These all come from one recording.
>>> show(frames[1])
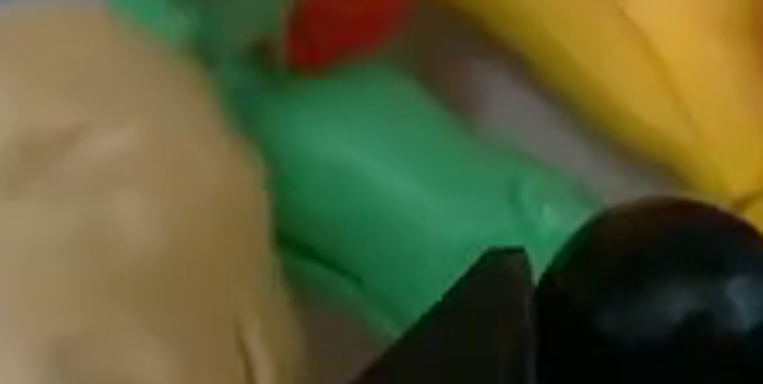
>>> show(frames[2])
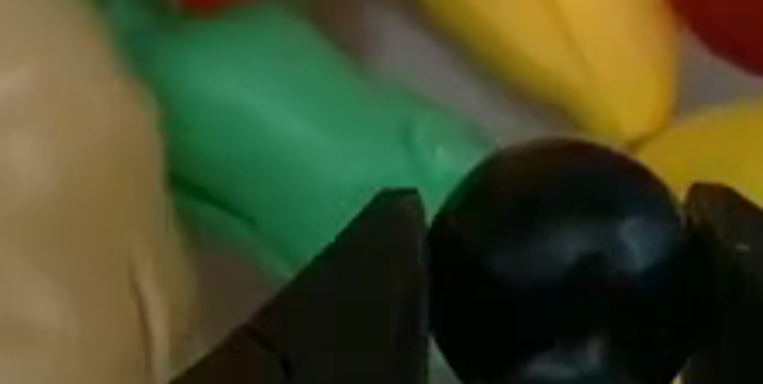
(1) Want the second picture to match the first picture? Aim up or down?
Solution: Up.
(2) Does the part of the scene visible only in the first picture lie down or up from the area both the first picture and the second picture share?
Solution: Up.
